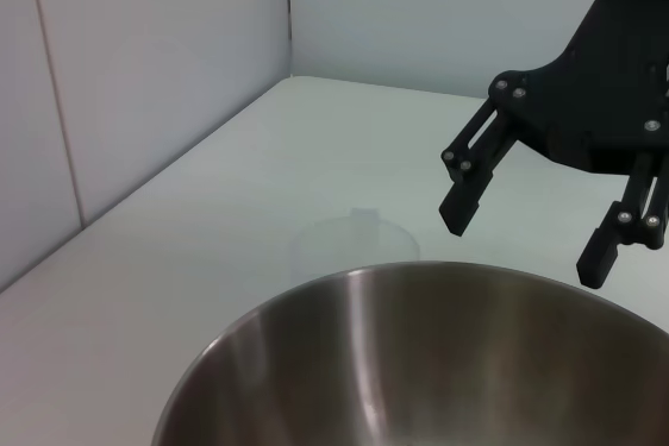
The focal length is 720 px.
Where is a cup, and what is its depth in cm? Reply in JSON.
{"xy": [354, 246], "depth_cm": 53.6}
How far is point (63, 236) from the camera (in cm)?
53.4
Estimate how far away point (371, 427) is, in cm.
36.1
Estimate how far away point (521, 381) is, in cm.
35.4
